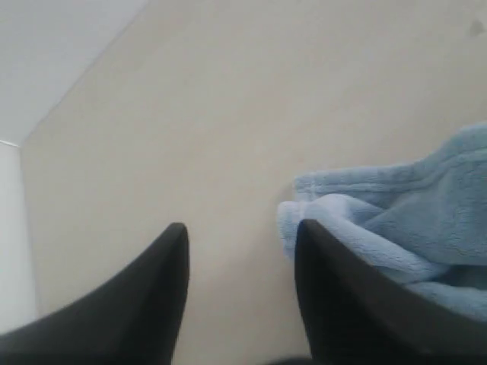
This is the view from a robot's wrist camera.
What is the distance between the camera and the light-blue towel @ (411,220)?
Answer:
260mm
Would you say the light-blue towel @ (411,220) is left or right of the gripper?
Answer:
right
